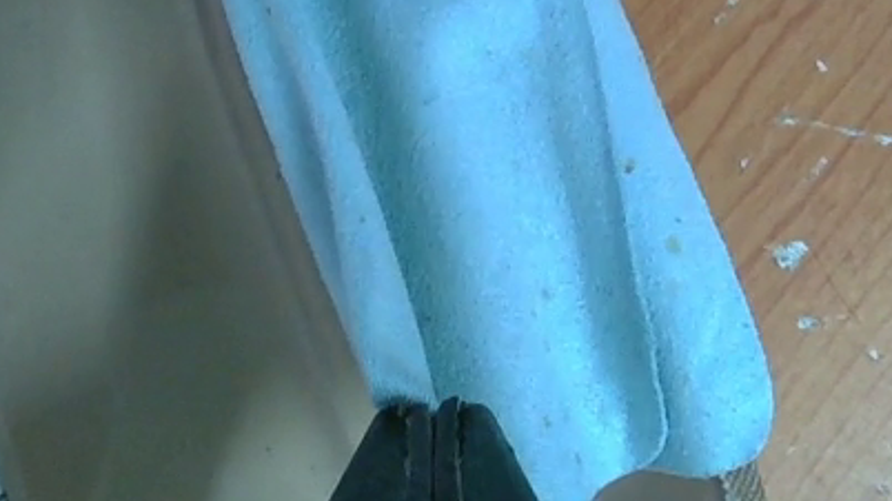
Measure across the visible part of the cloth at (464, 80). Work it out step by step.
Physical size: about 4.9 cm
Opposite edges: (280, 159), (623, 14)
Size in the image = sqrt((623 - 280)^2 + (159 - 14)^2) = 372 px
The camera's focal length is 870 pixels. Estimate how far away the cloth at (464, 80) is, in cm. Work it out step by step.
Depth = focal length * physical size / size in the image = 870 * 4.9 / 372 = 11.5 cm
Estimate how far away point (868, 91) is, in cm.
16.1
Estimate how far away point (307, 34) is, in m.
0.114
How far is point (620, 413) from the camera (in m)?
0.108
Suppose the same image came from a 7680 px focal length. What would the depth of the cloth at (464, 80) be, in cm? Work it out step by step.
Depth = focal length * physical size / size in the image = 7680 * 4.9 / 372 = 101.2 cm
